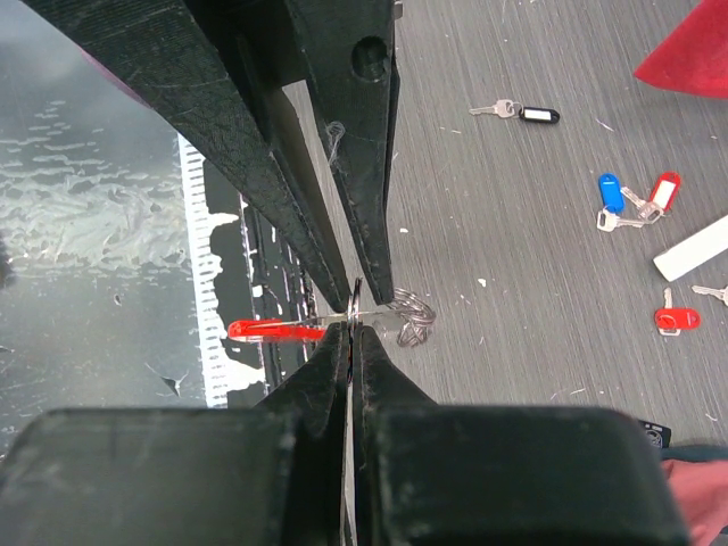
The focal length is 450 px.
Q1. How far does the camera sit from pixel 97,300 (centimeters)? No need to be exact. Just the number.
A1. 53

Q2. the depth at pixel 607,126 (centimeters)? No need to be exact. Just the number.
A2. 52

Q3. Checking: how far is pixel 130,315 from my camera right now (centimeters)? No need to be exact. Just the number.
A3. 52

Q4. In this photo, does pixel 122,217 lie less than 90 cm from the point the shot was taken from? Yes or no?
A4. yes

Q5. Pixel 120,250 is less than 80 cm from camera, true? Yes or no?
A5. yes

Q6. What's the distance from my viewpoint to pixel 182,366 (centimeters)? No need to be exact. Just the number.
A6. 51

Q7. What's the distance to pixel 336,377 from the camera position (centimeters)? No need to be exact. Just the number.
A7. 10

